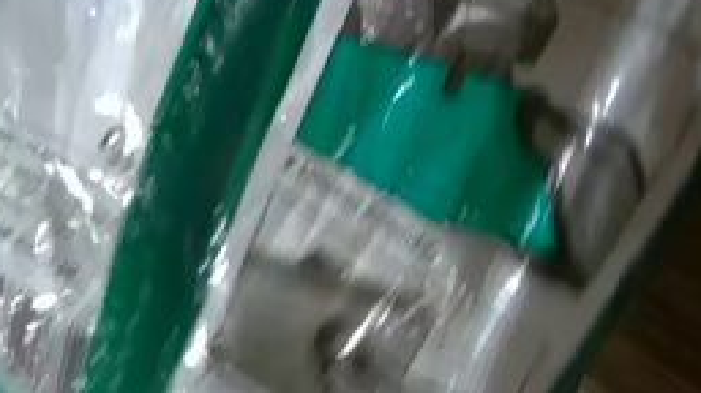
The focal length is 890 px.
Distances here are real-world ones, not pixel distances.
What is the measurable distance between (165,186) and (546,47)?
0.064 meters

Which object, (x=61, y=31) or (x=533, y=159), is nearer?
(x=533, y=159)

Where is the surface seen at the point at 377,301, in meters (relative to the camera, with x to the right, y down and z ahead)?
(0.004, 0.016, 0.132)

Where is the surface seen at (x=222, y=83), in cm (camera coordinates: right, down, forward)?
(-2.0, -1.8, 13.8)

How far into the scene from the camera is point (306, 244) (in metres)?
0.136

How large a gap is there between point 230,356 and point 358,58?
0.169 ft

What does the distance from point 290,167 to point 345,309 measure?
0.076ft

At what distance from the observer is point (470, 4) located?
121mm

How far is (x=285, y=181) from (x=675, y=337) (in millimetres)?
101

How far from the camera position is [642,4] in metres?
0.114

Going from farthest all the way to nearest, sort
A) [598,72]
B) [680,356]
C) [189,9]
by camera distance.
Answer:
[680,356], [189,9], [598,72]

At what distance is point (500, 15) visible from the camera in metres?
0.120

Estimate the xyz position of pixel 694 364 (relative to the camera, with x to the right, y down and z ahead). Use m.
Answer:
(0.070, 0.035, 0.189)

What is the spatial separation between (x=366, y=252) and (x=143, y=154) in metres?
0.042

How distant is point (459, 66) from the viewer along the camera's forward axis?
0.404ft

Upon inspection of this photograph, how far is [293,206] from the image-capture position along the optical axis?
0.447 feet

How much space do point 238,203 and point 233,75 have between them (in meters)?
0.020

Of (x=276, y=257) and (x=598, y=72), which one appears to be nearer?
(x=598, y=72)

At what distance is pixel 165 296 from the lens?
5.74 inches

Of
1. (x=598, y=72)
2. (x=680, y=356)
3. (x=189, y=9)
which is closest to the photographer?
(x=598, y=72)

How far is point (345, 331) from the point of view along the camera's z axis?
0.134m

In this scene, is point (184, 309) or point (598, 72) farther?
point (184, 309)

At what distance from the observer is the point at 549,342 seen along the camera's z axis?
0.408ft
